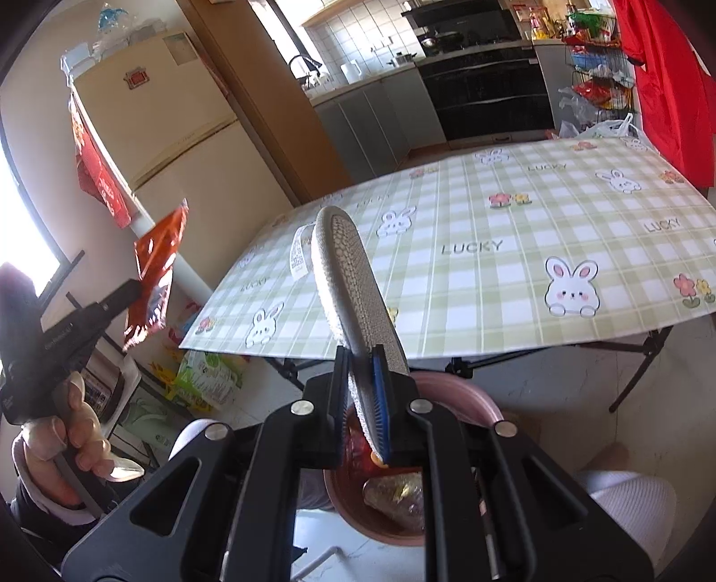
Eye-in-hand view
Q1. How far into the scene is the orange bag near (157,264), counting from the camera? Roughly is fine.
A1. 0.18 metres

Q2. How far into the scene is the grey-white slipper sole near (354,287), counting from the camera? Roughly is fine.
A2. 0.12 metres

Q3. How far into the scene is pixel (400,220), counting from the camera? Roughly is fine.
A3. 0.52 metres

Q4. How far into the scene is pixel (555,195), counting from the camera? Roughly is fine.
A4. 0.37 metres

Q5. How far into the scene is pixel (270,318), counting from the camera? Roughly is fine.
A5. 0.47 metres

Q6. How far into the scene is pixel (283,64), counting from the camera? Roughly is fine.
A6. 0.86 metres

